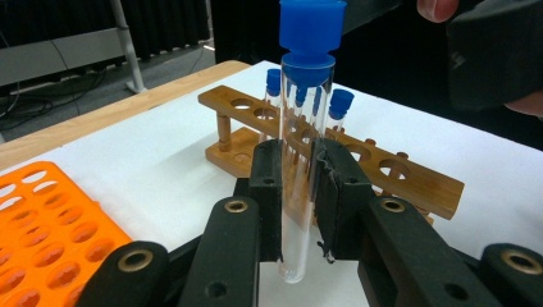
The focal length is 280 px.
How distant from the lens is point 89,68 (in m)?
1.91

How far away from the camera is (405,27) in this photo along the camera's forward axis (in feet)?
2.79

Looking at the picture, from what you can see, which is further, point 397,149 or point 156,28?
point 156,28

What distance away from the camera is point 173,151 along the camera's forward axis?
0.34 m

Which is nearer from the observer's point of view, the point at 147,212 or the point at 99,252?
the point at 99,252

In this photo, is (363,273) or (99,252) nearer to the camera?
(363,273)

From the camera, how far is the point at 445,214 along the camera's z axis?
0.18 meters

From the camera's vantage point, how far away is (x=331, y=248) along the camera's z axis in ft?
0.27

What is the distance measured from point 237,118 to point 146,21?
223.6cm

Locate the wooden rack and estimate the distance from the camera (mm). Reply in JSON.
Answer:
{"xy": [410, 183], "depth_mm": 193}

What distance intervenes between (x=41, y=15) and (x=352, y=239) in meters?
2.14

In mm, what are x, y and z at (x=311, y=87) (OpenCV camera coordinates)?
(9, -16, 66)

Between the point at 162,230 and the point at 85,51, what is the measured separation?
1627 millimetres

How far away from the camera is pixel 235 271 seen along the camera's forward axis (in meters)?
0.05

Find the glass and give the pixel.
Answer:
(301, 159)

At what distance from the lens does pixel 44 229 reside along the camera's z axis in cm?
19.6

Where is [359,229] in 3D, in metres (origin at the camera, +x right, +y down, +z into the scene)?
(0.025, 0.021, 0.078)

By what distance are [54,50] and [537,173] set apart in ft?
5.97

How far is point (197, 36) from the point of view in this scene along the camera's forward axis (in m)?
2.48
